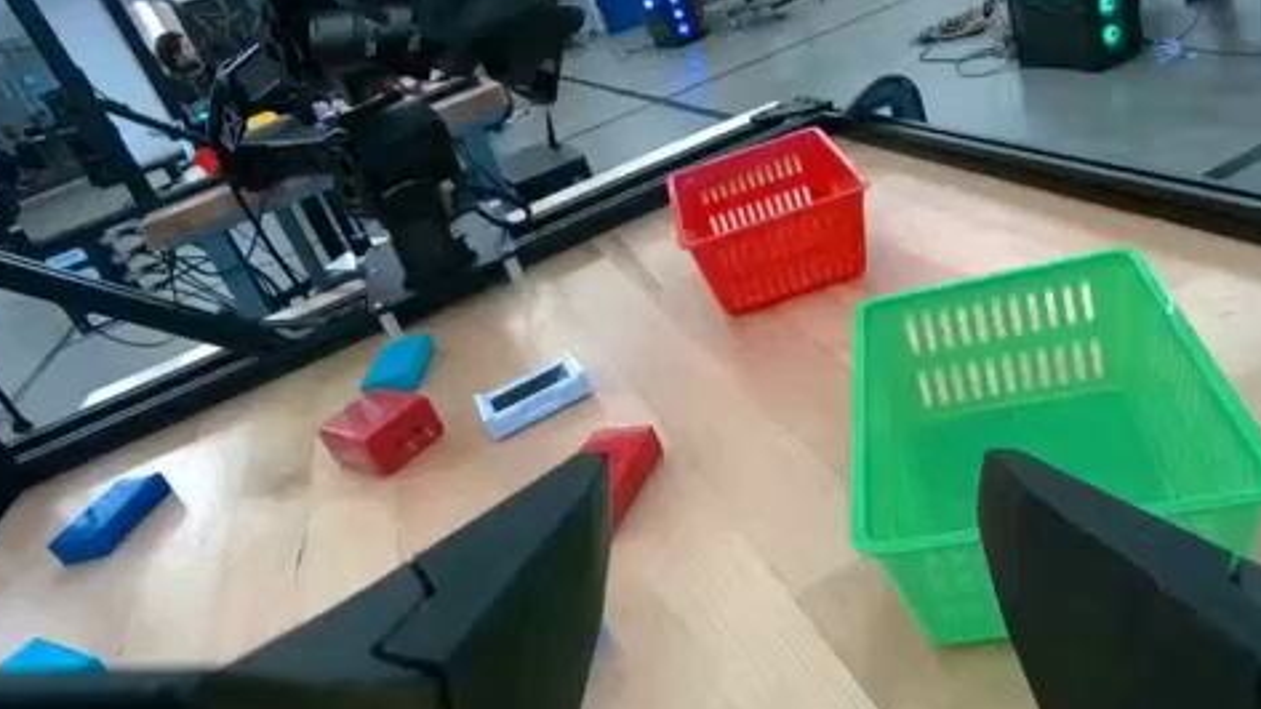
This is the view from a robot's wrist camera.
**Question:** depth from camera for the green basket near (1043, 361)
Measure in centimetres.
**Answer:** About 35.2 cm.

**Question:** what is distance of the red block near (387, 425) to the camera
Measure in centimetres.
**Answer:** About 48.5 cm from the camera.

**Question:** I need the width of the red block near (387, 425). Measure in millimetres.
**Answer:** Something like 63 mm.

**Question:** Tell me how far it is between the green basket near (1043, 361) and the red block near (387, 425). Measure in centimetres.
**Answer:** They're about 34.7 cm apart.

